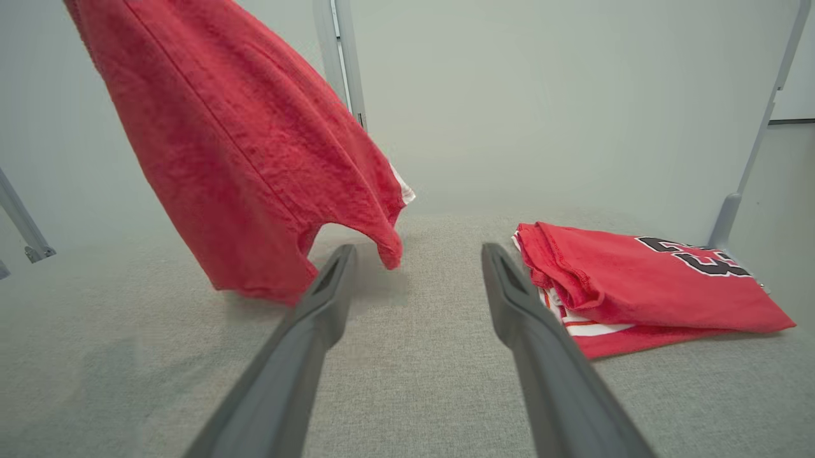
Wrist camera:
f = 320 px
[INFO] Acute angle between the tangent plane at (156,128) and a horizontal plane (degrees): 82°
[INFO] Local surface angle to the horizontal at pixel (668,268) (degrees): 6°
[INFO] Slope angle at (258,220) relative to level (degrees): 85°
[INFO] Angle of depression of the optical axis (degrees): 31°
